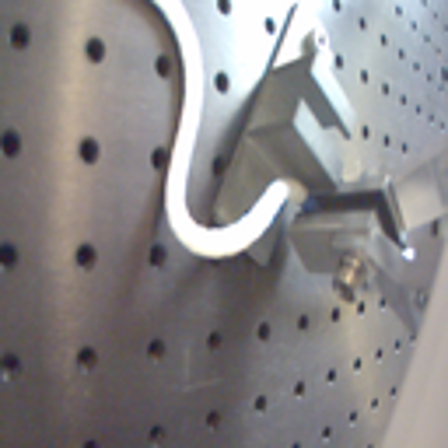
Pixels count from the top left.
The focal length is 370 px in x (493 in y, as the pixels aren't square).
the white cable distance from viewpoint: 12 cm.
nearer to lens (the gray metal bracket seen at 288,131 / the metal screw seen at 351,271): The metal screw.
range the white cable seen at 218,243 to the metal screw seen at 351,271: 4 cm.
